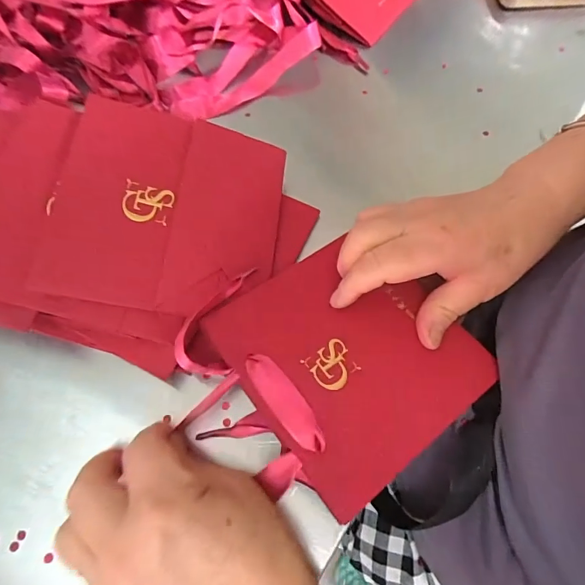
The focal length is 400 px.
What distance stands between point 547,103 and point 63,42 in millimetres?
513

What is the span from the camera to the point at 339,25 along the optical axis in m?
0.391

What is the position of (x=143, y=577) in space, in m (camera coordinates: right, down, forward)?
(-0.061, 0.116, 0.163)

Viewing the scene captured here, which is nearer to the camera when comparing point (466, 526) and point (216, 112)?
point (466, 526)

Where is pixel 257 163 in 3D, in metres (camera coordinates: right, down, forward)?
(-0.026, -0.096, 0.298)

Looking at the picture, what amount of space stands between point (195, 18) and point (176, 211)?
0.803 feet

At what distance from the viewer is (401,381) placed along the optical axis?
249 millimetres

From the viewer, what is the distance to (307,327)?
0.261 metres

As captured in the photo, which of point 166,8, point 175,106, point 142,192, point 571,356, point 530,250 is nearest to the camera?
point 571,356

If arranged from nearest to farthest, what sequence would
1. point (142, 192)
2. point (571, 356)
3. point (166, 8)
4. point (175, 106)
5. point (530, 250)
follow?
point (571, 356), point (530, 250), point (142, 192), point (175, 106), point (166, 8)

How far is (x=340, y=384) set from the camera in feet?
0.802

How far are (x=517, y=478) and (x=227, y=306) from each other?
197 millimetres

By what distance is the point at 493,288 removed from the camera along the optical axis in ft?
0.803

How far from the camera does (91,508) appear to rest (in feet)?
0.590

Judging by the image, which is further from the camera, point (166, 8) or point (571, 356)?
point (166, 8)

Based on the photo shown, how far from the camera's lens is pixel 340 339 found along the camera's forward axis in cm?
26.0

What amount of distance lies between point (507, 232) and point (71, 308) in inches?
10.18

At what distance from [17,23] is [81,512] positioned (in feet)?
1.279

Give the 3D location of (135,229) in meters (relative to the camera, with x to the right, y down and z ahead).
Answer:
(-0.100, -0.040, 0.255)

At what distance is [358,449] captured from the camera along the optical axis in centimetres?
22.4

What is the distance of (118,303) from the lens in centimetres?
24.2

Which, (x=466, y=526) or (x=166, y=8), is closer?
(x=466, y=526)

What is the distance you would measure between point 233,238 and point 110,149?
3.84 inches
